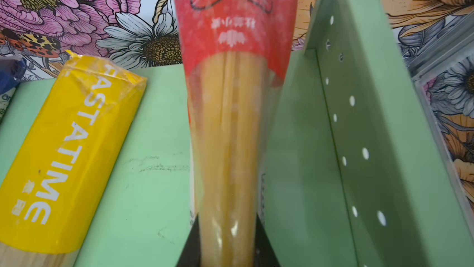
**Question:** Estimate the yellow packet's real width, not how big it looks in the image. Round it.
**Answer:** 0.08 m

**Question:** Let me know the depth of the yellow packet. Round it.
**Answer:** 0.14 m

